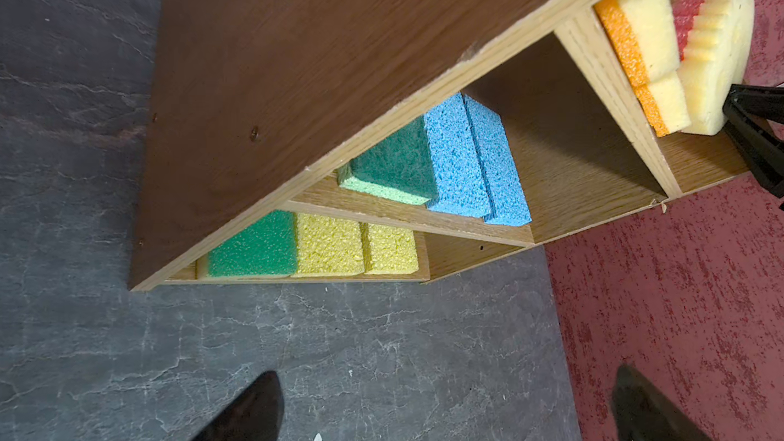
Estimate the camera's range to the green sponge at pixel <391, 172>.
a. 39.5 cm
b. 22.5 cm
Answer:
b.
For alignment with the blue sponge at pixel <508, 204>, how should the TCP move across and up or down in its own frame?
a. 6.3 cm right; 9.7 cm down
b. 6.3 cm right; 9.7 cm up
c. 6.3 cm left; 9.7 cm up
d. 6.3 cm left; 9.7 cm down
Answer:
a.
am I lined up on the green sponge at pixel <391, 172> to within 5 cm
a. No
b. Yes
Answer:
b.
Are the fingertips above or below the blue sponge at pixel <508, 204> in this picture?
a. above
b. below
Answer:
b.
